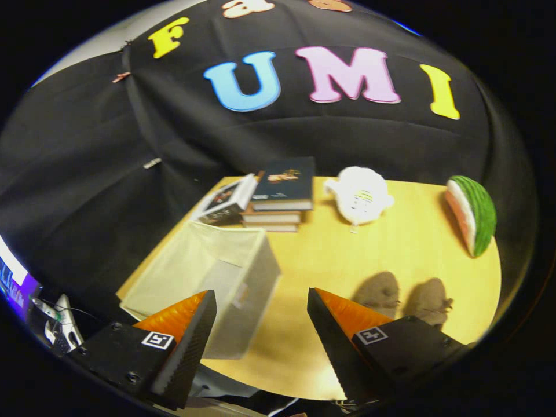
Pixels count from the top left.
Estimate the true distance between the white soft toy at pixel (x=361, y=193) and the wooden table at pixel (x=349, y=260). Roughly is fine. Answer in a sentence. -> They're about 0.20 metres apart.
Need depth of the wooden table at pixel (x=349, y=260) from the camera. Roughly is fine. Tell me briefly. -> 0.41 metres from the camera.
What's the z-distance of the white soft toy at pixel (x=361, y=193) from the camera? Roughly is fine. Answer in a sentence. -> It's 0.47 metres away.
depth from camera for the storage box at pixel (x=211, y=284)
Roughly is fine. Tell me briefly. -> About 0.42 metres from the camera.
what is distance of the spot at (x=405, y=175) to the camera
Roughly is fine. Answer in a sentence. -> The spot at (x=405, y=175) sits about 0.71 metres away.
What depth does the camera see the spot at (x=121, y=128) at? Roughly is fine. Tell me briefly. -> Looks like 0.72 metres.
